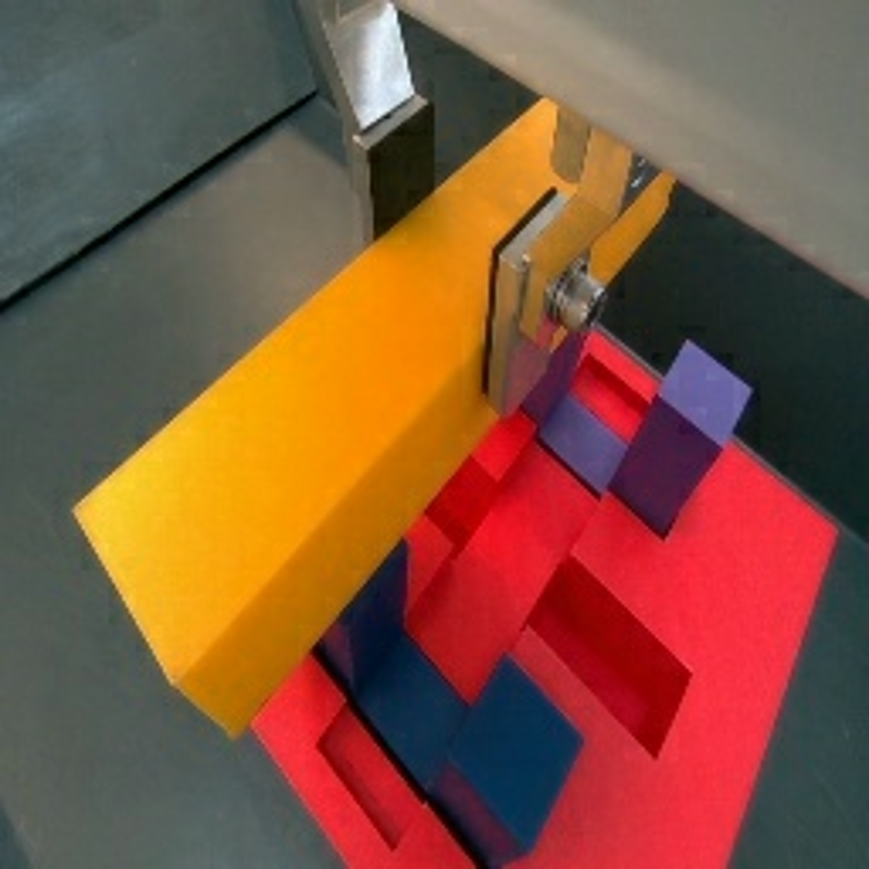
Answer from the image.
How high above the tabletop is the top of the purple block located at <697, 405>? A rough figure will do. Its top is 108 millimetres up.
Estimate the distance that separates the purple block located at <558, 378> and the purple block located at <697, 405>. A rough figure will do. roughly 63 millimetres
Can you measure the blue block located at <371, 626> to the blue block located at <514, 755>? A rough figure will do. I get 58 millimetres.
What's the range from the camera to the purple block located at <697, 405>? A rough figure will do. That's 211 millimetres.
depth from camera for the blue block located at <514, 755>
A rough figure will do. It's 153 millimetres away.
